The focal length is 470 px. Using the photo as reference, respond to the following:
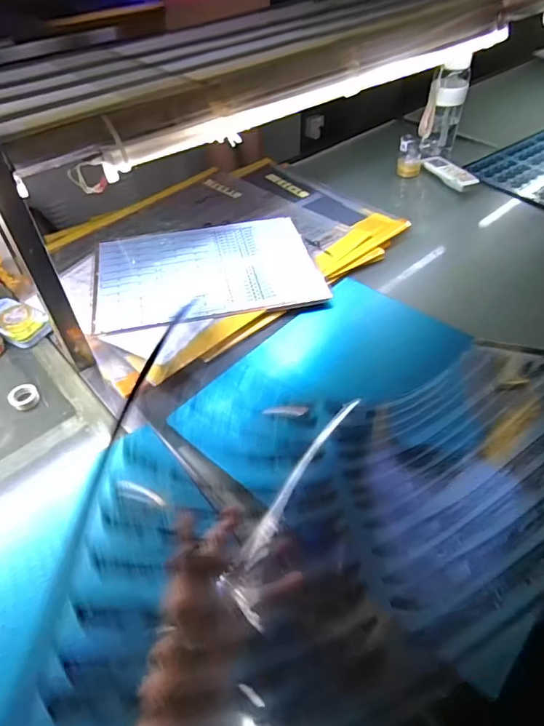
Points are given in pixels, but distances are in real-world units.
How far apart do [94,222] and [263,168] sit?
15.35 inches

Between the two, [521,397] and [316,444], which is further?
[316,444]

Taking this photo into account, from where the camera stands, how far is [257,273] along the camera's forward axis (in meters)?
0.816

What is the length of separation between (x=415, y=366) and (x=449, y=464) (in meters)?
0.255

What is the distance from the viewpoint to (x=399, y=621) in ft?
0.881

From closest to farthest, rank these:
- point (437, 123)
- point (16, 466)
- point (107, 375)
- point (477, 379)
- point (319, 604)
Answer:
1. point (319, 604)
2. point (477, 379)
3. point (16, 466)
4. point (107, 375)
5. point (437, 123)

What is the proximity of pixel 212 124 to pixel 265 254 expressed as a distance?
0.944 ft

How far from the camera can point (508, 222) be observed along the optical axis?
109.5cm

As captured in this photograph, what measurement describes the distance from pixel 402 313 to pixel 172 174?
128.1 cm

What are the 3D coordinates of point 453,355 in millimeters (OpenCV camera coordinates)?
(233, -10, 608)

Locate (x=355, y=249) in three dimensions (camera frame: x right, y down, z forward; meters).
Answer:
(0.150, -0.205, 0.852)

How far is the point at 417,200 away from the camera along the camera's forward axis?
1.216 metres

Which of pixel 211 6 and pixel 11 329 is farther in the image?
pixel 211 6

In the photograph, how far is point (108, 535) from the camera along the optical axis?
1.247 feet

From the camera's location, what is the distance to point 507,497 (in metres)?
0.295

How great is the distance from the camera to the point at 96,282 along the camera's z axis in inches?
31.83

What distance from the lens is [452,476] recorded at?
369 mm

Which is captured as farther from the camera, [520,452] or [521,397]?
[521,397]

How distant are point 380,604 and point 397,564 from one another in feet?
0.111

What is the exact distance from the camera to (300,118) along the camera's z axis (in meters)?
2.107

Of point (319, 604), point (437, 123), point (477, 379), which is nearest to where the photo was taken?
point (319, 604)

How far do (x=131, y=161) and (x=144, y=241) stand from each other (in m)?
0.357

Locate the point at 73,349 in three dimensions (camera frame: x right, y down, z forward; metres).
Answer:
(-0.277, -0.019, 0.661)
